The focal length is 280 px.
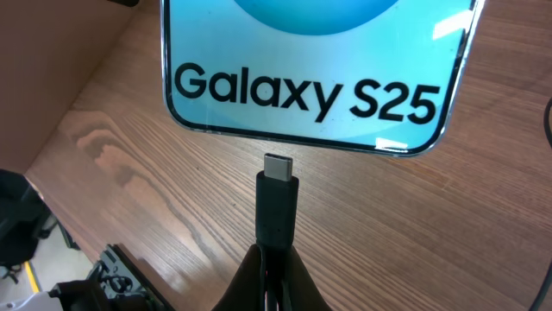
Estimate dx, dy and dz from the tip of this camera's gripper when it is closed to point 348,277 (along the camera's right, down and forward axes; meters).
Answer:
(0.095, 0.121, 0.260)

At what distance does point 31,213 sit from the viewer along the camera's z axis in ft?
5.520

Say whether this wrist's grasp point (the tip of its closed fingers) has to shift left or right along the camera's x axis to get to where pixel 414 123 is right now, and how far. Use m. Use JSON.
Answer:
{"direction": "right", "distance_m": 0.033}

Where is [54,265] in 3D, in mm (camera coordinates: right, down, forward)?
(-1351, 685, 1713)

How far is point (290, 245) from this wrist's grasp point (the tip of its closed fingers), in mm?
10

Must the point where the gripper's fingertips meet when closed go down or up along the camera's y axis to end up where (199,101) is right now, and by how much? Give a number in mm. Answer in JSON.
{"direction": "up", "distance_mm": 48}

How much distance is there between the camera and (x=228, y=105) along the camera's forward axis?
0.229 ft

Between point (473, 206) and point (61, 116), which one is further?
point (61, 116)

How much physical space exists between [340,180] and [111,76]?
0.627m

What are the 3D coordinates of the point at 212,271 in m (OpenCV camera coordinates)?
(-0.092, 0.178, 0.425)

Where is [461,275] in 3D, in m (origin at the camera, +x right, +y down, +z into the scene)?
(0.212, 0.136, 0.313)

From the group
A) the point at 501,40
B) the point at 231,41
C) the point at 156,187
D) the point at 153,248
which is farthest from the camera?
the point at 156,187

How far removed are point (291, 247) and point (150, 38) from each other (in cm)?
74.7

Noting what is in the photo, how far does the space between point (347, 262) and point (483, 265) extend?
0.489 feet

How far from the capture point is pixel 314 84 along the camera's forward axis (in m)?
0.065

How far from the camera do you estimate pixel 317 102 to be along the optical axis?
66mm

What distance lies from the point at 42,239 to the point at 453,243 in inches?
92.03

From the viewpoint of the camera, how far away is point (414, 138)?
65mm

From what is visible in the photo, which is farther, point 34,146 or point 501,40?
point 34,146

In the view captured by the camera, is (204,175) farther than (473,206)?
Yes

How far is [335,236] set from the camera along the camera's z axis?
37.7cm

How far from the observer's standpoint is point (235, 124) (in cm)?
7.1

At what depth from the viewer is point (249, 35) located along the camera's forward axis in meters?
0.065

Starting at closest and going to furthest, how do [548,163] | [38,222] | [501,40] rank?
[548,163], [501,40], [38,222]

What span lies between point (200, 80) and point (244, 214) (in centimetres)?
38.5

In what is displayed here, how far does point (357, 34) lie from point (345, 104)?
1.5cm

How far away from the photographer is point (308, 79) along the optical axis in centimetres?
6.5
